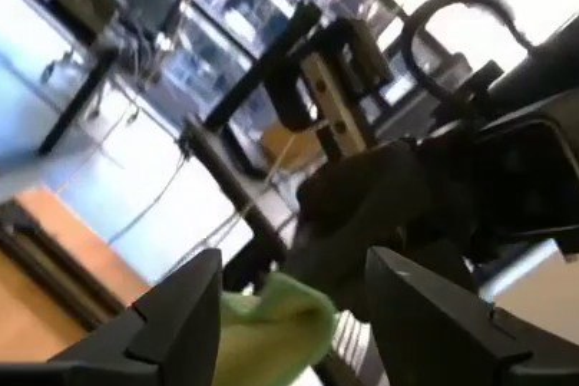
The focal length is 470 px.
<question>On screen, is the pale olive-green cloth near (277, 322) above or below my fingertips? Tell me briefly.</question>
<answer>The pale olive-green cloth near (277, 322) appears below the fingertips in the picture.</answer>
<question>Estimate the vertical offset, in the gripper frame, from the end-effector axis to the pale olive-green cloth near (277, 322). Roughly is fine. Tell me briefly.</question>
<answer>The gripper should go 0.04 m down.</answer>
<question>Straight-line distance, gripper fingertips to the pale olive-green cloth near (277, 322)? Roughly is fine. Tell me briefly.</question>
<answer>approx 0.05 m</answer>
